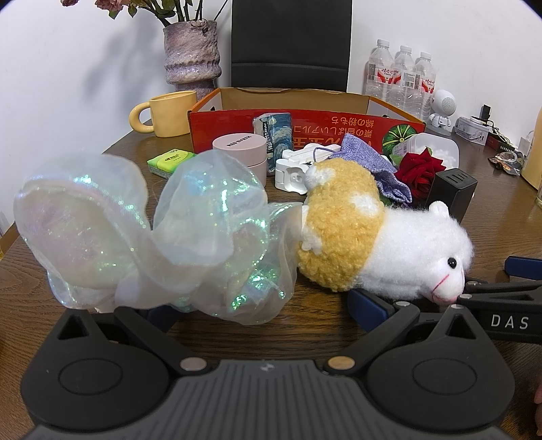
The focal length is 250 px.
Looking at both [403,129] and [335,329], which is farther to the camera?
[403,129]

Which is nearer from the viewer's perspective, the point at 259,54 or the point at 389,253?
the point at 389,253

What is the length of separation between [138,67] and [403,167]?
0.678 m

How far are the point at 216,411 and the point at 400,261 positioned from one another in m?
0.111

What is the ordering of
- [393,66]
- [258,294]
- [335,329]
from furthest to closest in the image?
[393,66] → [335,329] → [258,294]

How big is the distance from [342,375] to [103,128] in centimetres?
83.7

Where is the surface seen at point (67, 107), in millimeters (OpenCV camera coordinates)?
(-643, -385, 547)

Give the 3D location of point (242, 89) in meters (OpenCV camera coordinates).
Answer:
(-0.052, -0.278, 0.453)

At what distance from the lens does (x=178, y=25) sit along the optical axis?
0.370 meters

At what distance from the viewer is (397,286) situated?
12.1cm

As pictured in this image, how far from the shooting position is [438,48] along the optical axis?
45.6cm

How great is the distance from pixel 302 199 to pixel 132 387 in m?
0.221

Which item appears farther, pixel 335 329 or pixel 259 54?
pixel 259 54

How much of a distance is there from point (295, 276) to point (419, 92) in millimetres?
664

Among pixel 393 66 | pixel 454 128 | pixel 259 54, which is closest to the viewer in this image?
pixel 259 54

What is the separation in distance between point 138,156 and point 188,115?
12.6 centimetres

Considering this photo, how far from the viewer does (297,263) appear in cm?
13.7

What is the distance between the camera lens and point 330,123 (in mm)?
295

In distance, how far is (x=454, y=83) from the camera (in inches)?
20.31

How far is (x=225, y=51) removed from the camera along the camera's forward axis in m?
0.507

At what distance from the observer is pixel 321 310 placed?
0.482 feet

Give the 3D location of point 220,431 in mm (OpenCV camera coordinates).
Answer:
(-9, 39, 36)

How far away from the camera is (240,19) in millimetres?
383
